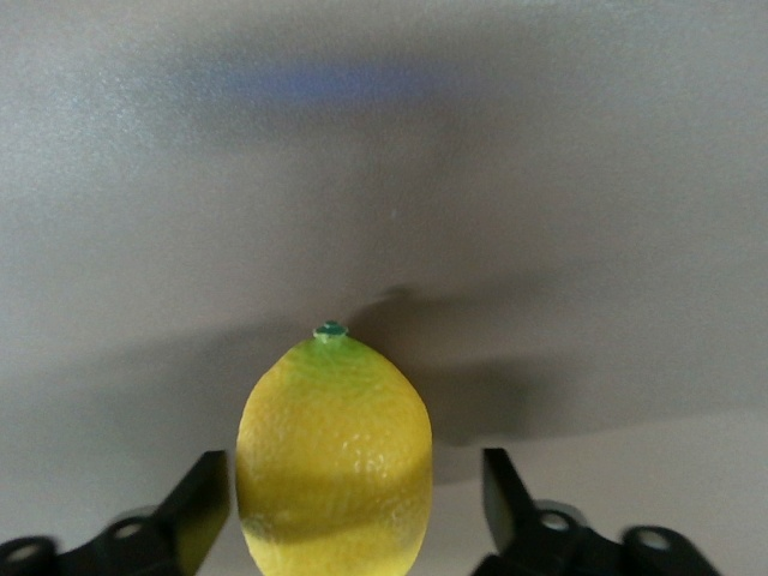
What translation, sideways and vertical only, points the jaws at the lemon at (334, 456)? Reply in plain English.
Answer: Jog 0.003 metres left and 0.021 metres up.
